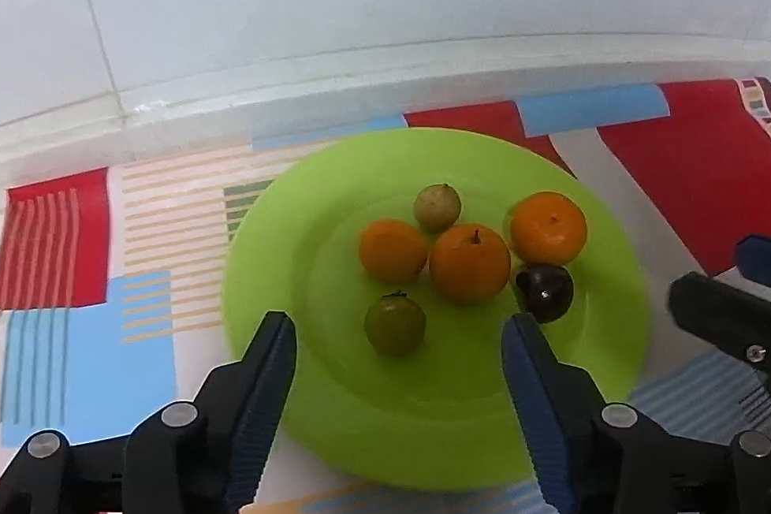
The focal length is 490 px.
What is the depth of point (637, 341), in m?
0.213
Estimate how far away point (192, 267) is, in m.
0.254
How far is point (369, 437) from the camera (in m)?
0.183
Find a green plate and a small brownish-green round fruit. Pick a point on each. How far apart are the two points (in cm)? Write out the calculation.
Green plate: at (428, 421), depth ≈ 19.5 cm
Small brownish-green round fruit: at (393, 321), depth ≈ 21.1 cm
Offset in the image plane ≈ 4.5 cm
Depth offset = 21.1 - 19.5 = 1.6 cm
Distance = √(offset in the image plane² + depth offset²) = √(4.5² + 1.6²) = 4.8 cm
